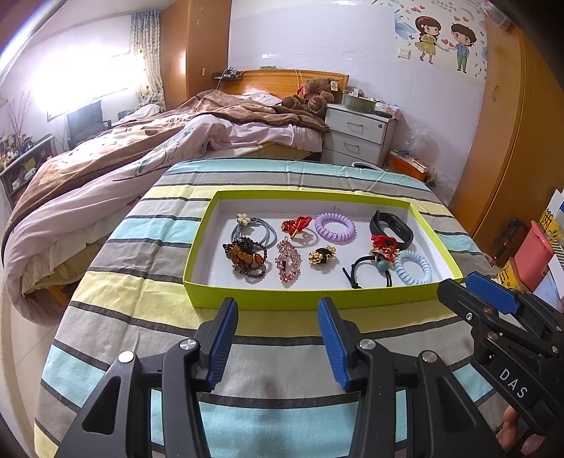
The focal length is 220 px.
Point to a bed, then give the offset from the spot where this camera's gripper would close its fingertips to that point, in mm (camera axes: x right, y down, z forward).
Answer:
(141, 147), offset (-563, -440, 553)

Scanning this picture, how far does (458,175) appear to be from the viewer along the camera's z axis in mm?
1164

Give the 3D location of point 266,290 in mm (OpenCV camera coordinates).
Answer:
(-10, 32, 157)

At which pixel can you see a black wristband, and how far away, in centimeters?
(405, 232), 25.4 centimeters

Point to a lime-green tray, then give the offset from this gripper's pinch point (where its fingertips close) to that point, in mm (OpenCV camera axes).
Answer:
[310,299], offset (25, 7, 36)

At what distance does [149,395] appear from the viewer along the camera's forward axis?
58 mm

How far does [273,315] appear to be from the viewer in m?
0.177

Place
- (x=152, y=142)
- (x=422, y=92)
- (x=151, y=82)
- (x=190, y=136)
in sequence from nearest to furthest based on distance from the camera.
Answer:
(x=190, y=136) < (x=152, y=142) < (x=422, y=92) < (x=151, y=82)

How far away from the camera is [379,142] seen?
3.516ft

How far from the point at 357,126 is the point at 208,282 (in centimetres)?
127.6

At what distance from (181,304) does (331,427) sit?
0.160 meters

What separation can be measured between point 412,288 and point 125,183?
2.212ft

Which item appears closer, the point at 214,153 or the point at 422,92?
the point at 214,153

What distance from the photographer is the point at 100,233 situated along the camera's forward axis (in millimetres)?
472

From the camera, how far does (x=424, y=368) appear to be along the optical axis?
0.186ft

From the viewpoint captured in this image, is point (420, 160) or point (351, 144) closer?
point (351, 144)

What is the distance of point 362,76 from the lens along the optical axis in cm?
120.6

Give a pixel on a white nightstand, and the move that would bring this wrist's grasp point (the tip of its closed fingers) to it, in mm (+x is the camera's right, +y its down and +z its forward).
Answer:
(359,133), offset (476, -711, 976)

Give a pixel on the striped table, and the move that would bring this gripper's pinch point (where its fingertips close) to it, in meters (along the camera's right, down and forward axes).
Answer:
[268,387], offset (-0.008, 0.066, 0.001)

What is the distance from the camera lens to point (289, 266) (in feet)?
0.706

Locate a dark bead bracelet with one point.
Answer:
[246, 254]

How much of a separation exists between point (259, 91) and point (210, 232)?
6.890 ft

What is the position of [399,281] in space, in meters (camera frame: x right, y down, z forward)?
(0.131, 0.038, 0.209)
